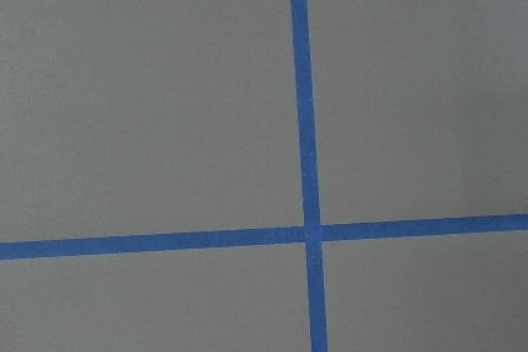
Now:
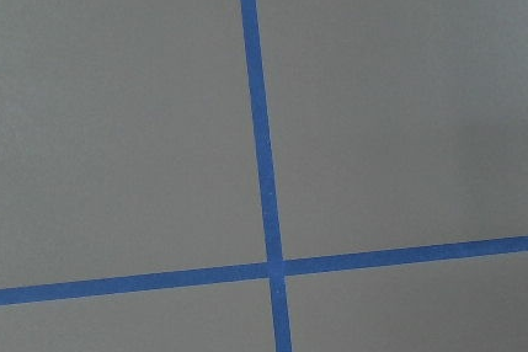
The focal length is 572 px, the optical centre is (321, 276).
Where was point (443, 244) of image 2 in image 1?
[488, 215]
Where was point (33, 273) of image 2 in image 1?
[61, 227]
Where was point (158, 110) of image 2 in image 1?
[196, 60]
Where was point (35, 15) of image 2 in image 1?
out of view
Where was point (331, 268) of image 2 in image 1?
[370, 236]
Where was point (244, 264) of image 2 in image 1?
[280, 226]
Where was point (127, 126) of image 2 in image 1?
[163, 76]
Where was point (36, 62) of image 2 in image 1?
[70, 3]
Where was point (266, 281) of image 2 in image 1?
[302, 245]
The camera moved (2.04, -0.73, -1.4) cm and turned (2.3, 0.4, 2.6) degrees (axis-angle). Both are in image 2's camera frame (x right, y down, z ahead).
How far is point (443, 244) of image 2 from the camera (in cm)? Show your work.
Same point in image 1: (488, 215)
Lens distortion: small
With the camera's turn undone = (488, 215) rotated by (-2.3, -0.4, -2.6) degrees = (481, 231)
Disparity in x = 481 − 443 = 38 px
Pixels from centre = 481 − 321 = 160 px
Depth = (focal length × move right − pixels from centre × move ahead) ÷ disparity = (572 × 2.04 − 160 × (-1.4)) ÷ 38 = (1166.88 − (-224)) ÷ 38 = 1390.88 ÷ 38 = 36.6 cm
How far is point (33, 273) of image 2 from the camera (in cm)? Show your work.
Same point in image 1: (61, 227)
Lens distortion: small
With the camera's turn undone = (61, 227) rotated by (-2.3, -0.4, -2.6) degrees = (55, 262)
Disparity in x = 55 − 33 = 22 px
Pixels from centre = 55 − 321 = -266 px
Depth = (focal length × move right − pixels from centre × move ahead) ÷ disparity = (572 × 2.04 − (-266) × (-1.4)) ÷ 22 = (1166.88 − 372.4) ÷ 22 = 794.48 ÷ 22 = 36.1 cm
